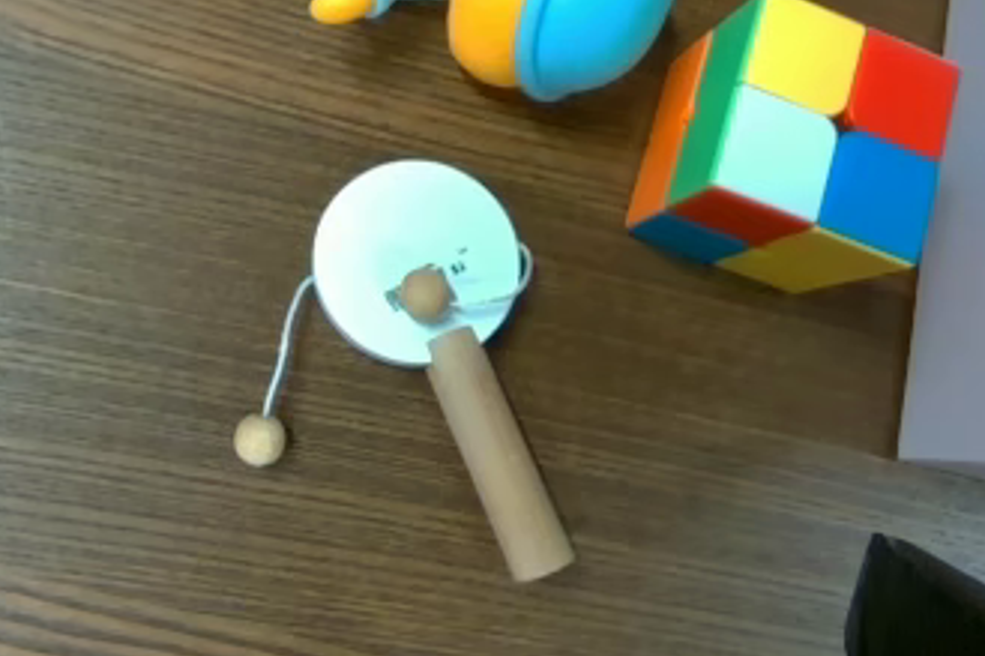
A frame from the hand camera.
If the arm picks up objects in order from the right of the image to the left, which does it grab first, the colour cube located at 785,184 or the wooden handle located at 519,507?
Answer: the colour cube
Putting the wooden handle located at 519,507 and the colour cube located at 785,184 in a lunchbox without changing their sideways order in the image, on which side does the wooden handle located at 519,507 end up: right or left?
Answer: left
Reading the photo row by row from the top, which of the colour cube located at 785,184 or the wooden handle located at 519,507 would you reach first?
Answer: the colour cube
